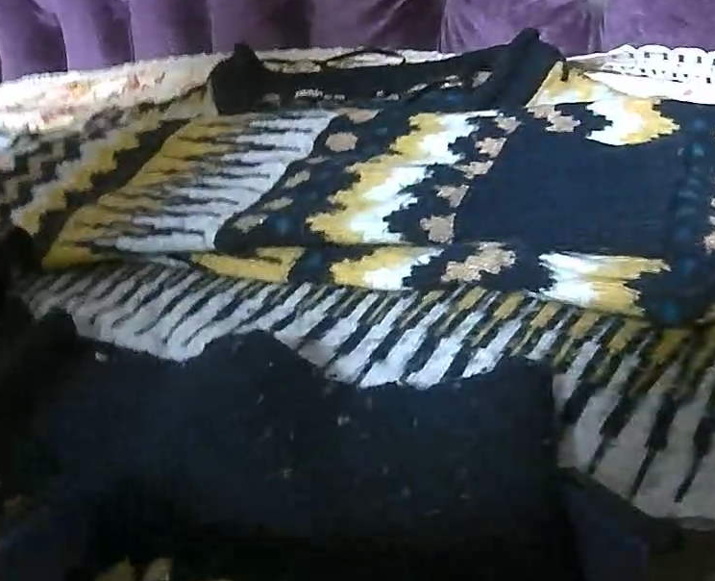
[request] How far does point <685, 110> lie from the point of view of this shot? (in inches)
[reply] 9.5
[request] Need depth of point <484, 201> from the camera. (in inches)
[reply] 8.6
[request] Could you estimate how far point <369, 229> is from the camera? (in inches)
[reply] 8.5
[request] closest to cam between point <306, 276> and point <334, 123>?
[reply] point <306, 276>
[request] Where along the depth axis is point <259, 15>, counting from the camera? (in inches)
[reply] 17.4
